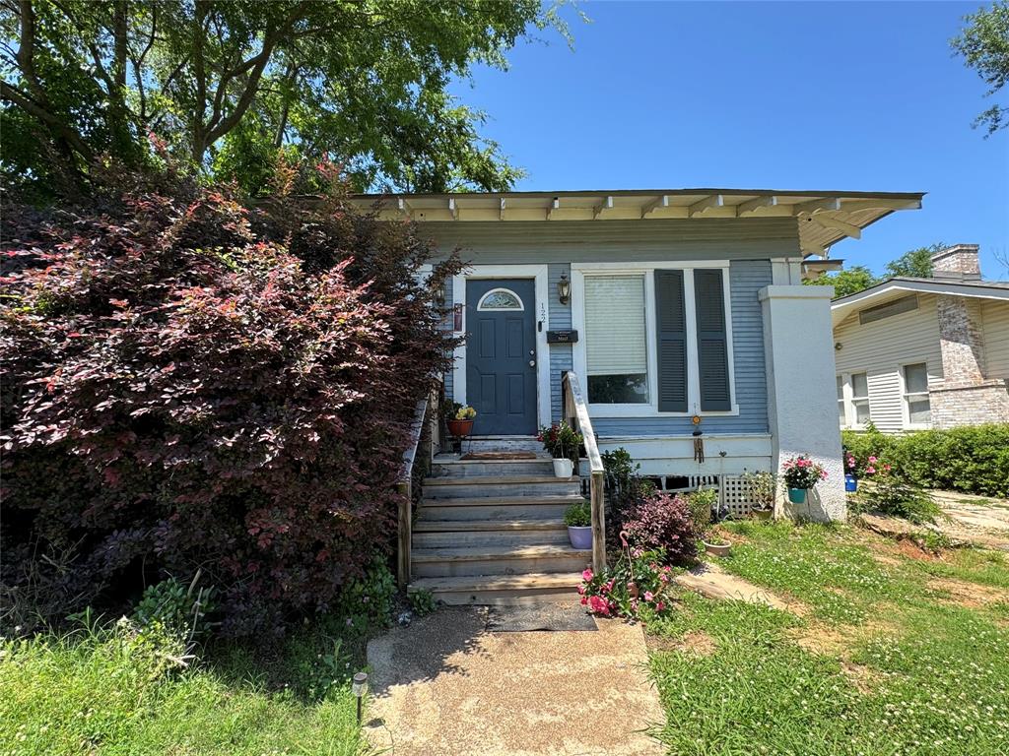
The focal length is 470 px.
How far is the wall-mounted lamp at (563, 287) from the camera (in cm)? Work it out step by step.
Edge pixels: (563, 274), (565, 304)
Actual span ≈ 39.4 cm
Span in the image = sqrt((565 - 563)^2 + (304 - 274)^2) = 30 px
Distance = focal length * actual span / span in the image = 470 * 39.4 / 30 = 617.3 cm
